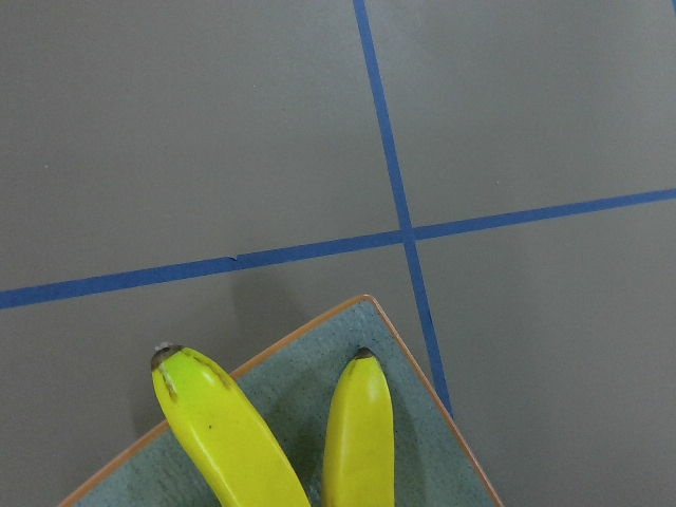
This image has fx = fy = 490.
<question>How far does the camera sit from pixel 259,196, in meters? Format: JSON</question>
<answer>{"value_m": 0.344}</answer>
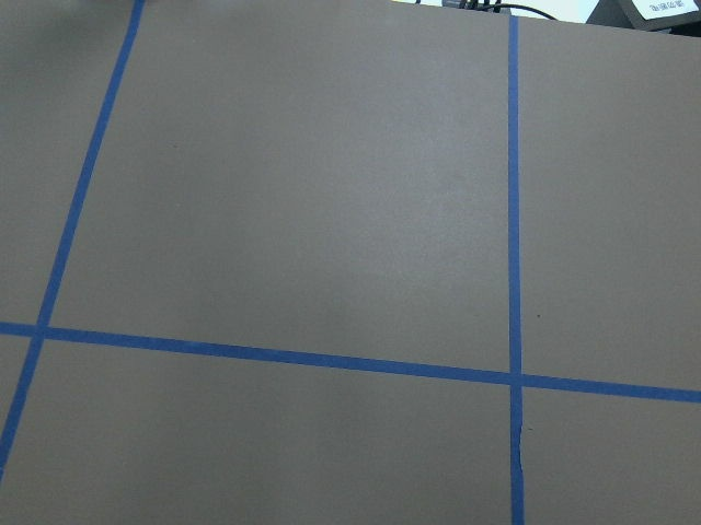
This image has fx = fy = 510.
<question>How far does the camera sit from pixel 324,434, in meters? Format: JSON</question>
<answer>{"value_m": 0.396}</answer>
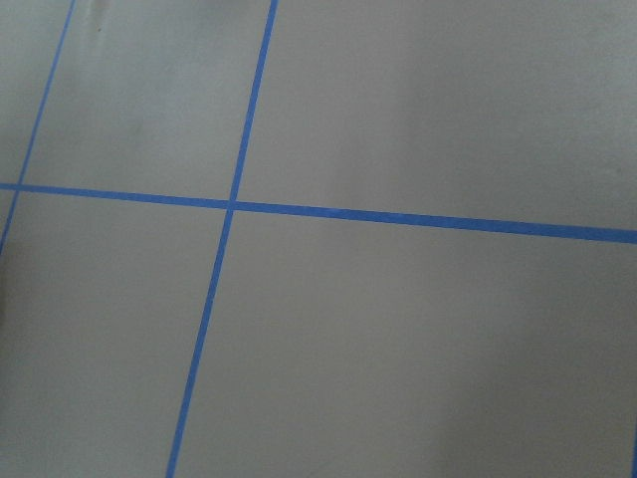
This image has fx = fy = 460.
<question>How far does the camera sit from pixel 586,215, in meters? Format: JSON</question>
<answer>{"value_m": 0.358}</answer>
